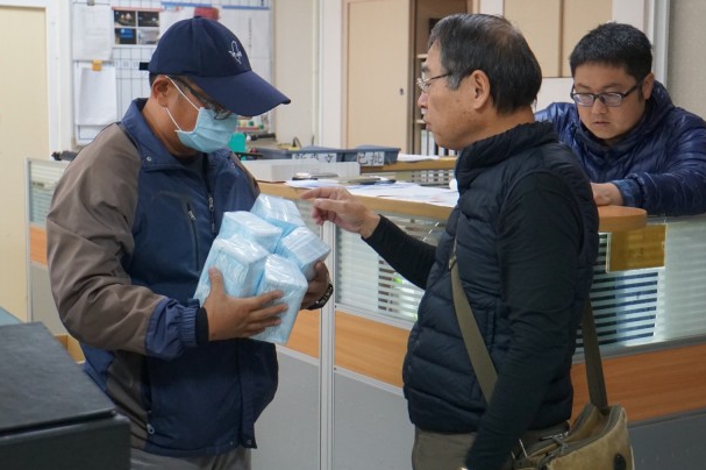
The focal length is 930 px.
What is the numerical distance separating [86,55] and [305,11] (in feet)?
5.34

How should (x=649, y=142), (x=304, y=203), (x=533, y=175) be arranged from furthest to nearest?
(x=304, y=203)
(x=649, y=142)
(x=533, y=175)

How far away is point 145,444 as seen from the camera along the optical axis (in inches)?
60.6

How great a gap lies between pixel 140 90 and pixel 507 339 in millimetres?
4874

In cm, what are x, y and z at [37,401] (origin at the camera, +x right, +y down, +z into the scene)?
(-17, 9, 51)

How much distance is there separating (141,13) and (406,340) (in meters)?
4.18

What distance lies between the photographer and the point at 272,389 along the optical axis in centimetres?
167

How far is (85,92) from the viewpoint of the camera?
5666mm

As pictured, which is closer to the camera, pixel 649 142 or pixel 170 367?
pixel 170 367

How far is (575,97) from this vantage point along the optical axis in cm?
217

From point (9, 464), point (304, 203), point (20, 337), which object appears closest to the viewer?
point (9, 464)

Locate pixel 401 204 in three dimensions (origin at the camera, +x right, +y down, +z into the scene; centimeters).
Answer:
(12, -7, 222)

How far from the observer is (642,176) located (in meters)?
2.09

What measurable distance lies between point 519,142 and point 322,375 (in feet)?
4.25

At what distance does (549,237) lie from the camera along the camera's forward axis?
138 centimetres

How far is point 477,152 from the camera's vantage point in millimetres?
1474

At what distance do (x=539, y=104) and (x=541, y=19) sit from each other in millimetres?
452

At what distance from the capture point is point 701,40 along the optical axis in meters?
4.39

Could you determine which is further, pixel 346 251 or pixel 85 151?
pixel 346 251

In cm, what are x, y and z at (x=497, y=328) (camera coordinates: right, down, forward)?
(22, 14, 145)

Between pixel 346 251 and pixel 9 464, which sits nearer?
pixel 9 464

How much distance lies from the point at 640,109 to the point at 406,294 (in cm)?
70

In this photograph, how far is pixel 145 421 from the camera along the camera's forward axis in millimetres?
1541
